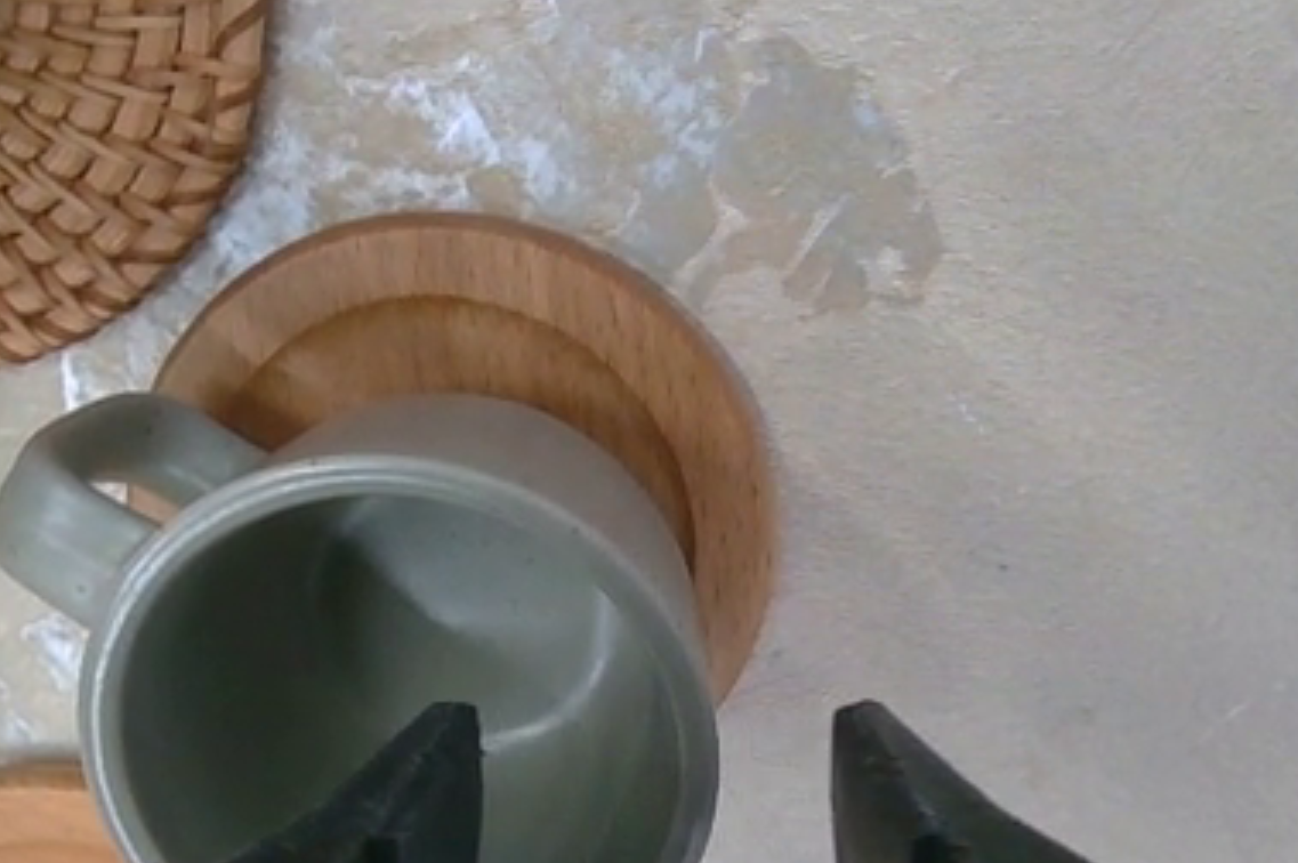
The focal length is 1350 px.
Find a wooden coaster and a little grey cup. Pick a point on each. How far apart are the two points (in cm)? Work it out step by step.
Wooden coaster: pixel (388, 306), depth: about 17.6 cm
Little grey cup: pixel (443, 546), depth: about 18.2 cm
Difference across the image: about 3.2 cm
Depth difference = 18.2 - 17.6 = 0.6 cm
Total distance = sqrt(difference across the image^2 + depth difference^2) = sqrt(3.2^2 + 0.6^2) = 3.3 cm
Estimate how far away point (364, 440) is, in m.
0.137
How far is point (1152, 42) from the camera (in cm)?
16.9
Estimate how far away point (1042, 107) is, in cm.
17.2
